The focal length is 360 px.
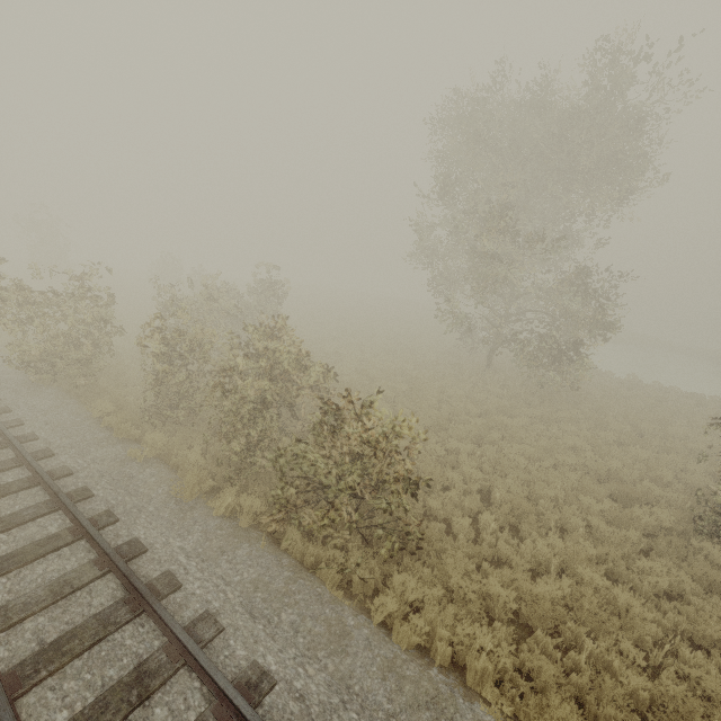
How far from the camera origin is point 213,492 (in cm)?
852

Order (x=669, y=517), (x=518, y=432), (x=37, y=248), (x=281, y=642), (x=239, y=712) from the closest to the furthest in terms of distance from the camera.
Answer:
(x=239, y=712), (x=281, y=642), (x=669, y=517), (x=518, y=432), (x=37, y=248)

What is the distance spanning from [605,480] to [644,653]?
254 inches

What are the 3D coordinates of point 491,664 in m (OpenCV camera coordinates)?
(1.92, 4.44, 5.28)

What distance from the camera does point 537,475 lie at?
413 inches

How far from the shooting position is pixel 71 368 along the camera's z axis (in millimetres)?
11867

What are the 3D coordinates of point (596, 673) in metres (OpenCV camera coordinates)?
(3.72, 4.93, 5.69)

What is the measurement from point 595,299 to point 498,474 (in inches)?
363

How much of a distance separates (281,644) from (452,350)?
21.7 meters

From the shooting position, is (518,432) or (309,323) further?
(309,323)

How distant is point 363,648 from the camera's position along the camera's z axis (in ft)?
16.8

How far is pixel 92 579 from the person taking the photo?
17.7ft

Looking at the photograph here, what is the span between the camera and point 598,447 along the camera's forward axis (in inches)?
498

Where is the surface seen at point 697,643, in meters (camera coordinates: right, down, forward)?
(5.95, 5.00, 6.36)

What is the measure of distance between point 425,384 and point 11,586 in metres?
14.6

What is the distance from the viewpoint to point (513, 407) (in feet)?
52.4

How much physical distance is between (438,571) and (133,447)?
7974 millimetres

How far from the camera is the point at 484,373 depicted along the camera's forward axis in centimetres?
2053

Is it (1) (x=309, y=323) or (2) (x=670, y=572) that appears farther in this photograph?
(1) (x=309, y=323)

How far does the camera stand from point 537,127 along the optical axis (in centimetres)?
1511

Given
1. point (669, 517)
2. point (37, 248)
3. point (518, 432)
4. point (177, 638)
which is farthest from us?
point (37, 248)

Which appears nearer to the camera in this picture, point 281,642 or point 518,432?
point 281,642

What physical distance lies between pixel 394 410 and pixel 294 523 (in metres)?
7.84
